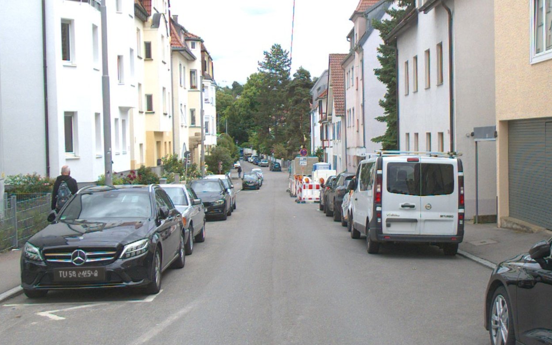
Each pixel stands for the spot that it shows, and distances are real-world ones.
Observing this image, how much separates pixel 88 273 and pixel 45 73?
1716 centimetres

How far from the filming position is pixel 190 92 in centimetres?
6324

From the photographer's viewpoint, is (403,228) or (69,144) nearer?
(403,228)

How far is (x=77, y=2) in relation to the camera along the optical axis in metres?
26.0

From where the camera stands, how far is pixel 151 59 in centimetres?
4528

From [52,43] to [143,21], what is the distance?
20401mm

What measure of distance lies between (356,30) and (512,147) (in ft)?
106

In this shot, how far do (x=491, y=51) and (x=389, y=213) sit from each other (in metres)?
10.1

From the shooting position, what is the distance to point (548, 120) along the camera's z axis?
52.1ft

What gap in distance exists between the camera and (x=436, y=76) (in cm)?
2486

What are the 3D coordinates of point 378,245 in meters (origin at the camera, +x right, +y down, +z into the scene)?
(2.08, 1.42, 14.47)

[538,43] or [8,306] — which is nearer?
[8,306]

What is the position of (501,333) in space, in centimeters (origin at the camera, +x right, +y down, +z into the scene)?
(204, 139, 643)

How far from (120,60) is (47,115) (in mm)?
10477

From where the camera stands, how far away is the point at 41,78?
2483 cm

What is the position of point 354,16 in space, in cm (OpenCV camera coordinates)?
(543, -1034, 4969)

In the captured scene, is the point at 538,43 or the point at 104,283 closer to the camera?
the point at 104,283

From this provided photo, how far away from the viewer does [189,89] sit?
207 ft

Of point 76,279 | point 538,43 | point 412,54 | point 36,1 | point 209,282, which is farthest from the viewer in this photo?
point 412,54

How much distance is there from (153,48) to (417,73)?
21.5 m

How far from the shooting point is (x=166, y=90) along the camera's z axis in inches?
1889

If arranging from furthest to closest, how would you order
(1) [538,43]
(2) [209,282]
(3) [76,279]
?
(1) [538,43], (2) [209,282], (3) [76,279]

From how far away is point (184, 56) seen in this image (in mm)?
60046
